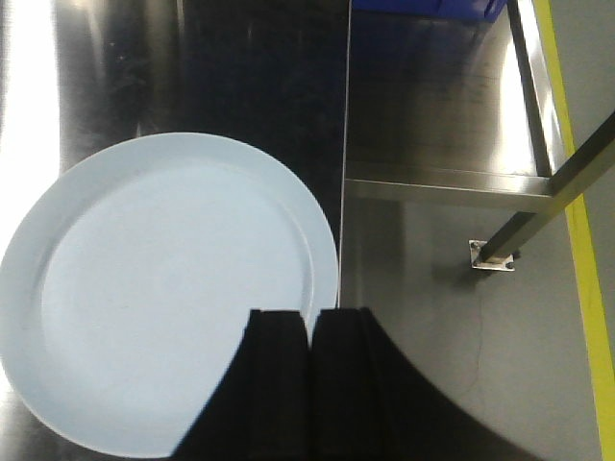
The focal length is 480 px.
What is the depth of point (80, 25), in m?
0.384
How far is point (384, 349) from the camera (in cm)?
9.5
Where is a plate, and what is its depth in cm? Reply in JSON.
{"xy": [137, 268], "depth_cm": 29.0}
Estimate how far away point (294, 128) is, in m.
0.346
